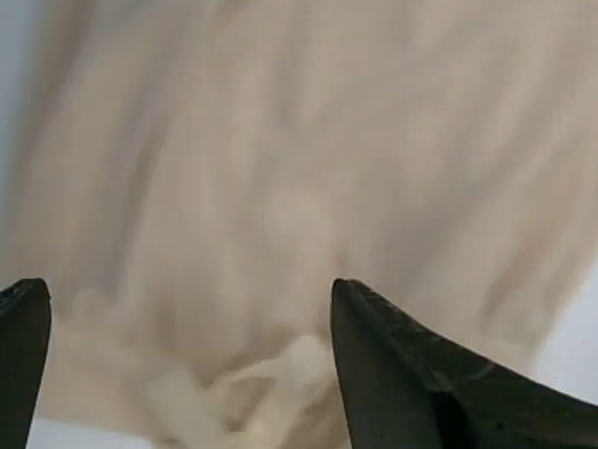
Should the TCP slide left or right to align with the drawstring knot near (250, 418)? Right.
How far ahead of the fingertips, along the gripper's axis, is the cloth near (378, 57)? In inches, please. 4.2 in.
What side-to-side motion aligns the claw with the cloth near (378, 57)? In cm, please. 6.4 cm to the right.
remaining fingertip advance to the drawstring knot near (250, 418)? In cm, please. 2.6 cm.
